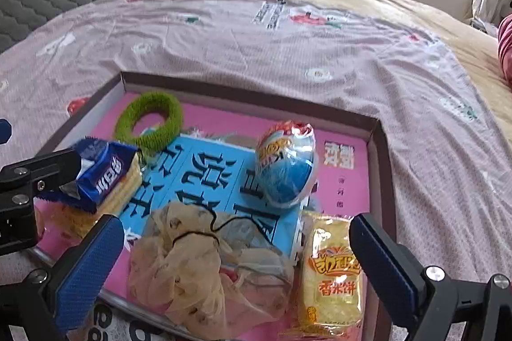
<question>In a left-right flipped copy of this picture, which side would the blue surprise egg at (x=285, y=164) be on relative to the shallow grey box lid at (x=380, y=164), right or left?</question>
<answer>Right.</answer>
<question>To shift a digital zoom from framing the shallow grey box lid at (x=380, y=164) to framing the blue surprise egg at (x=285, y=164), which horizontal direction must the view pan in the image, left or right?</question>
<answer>Left.</answer>
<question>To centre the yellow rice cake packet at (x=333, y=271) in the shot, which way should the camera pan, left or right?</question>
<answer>Right.</answer>
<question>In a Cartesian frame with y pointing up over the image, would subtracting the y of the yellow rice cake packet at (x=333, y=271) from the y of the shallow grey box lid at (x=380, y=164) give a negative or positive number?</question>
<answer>Positive.</answer>
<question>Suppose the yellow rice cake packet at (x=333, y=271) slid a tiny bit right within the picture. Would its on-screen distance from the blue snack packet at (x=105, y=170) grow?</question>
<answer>Yes.</answer>
